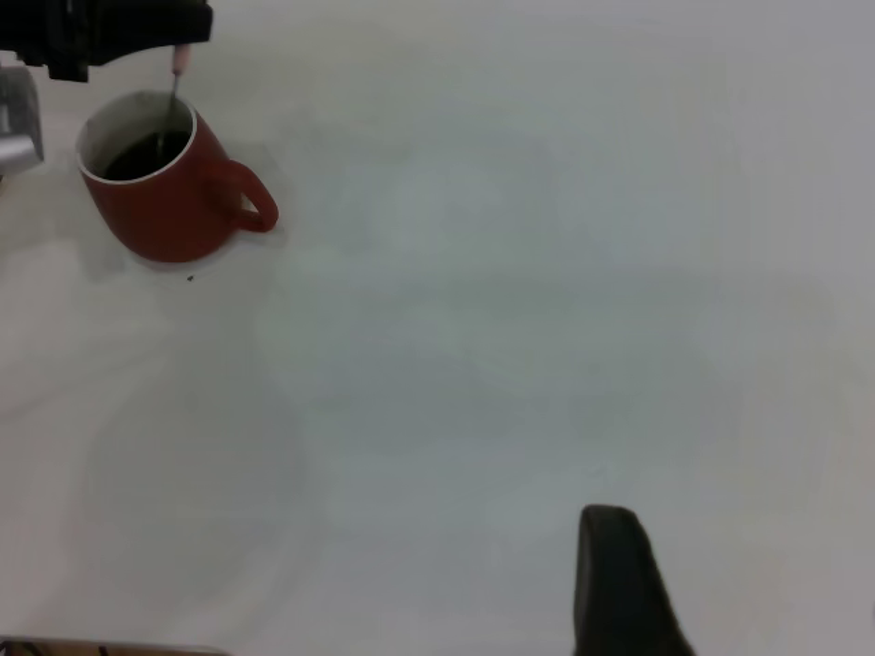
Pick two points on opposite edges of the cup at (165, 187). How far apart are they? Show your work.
True size ≈ 9.5 cm
Opposite edges: (116, 234), (216, 139)
Apparent size = √((216 - 116)² + (234 - 139)²) = 138 px
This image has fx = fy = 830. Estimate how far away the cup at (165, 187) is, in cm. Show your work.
Distance from the camera = focal length × true size / apparent size = 830 × 9.5 / 138 = 57.1 cm
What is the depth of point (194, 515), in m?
0.496
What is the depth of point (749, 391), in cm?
51.0
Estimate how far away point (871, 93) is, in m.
0.623
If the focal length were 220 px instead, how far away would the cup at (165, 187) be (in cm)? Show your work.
Distance from the camera = focal length × true size / apparent size = 220 × 9.5 / 138 = 15.1 cm
